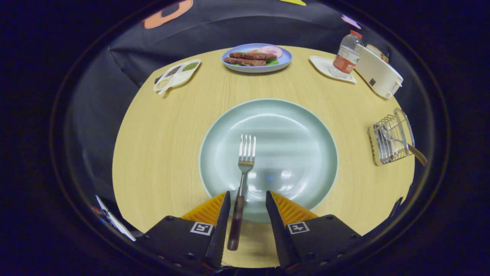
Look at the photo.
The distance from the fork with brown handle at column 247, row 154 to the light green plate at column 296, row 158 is 0.079 m.
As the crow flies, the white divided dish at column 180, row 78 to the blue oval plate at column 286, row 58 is 0.330 m.
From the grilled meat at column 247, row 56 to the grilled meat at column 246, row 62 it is 0.037 m.
